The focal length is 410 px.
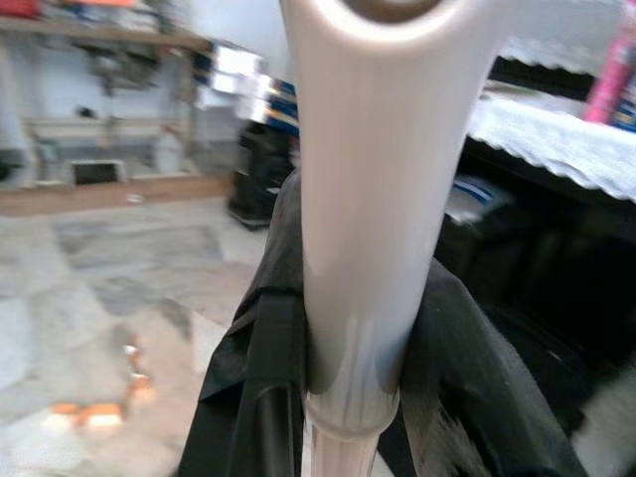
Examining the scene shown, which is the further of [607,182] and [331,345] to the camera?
[607,182]

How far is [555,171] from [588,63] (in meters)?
0.39

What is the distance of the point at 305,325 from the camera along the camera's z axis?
2.87 inches

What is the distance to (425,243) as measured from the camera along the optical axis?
61 millimetres

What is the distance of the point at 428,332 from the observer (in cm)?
6.7

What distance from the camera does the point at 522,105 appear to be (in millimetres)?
965

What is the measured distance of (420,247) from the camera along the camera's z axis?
0.199ft

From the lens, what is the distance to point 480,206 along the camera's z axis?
1.07m

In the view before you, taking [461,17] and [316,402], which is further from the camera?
[316,402]

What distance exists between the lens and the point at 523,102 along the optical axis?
0.99m

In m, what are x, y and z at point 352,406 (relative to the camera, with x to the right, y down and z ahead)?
(0.006, 0.034, 0.082)

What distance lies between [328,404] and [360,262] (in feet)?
0.13

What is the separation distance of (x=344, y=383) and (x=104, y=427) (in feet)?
3.43

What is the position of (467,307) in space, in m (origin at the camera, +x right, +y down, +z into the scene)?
(0.025, 0.012, 0.069)

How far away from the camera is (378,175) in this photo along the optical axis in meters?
0.06

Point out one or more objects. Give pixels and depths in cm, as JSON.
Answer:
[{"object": "pale broom handle", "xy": [383, 199], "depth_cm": 5.6}]

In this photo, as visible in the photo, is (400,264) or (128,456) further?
(128,456)

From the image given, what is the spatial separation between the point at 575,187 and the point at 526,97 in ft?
0.98
